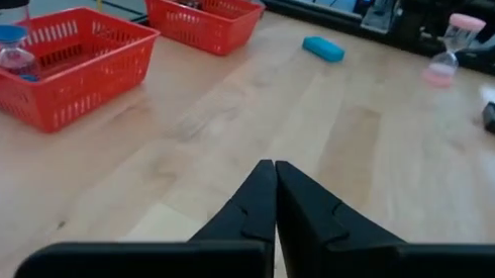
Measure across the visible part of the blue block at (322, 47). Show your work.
Actual span ≈ 6.9 cm
Edge pixels: (305, 38), (343, 59)
Span in pixels = √((343 − 305)² + (59 − 38)²) = 43 px
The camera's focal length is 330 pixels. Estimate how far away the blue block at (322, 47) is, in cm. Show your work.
Distance from the camera = focal length × actual span ÷ span in pixels = 330 × 6.9 ÷ 43 = 53.0 cm
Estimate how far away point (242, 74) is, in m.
0.424
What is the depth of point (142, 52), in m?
0.332
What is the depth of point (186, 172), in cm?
26.1
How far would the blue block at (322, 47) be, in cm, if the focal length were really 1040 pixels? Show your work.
Distance from the camera = focal length × actual span ÷ span in pixels = 1040 × 6.9 ÷ 43 = 166.9 cm
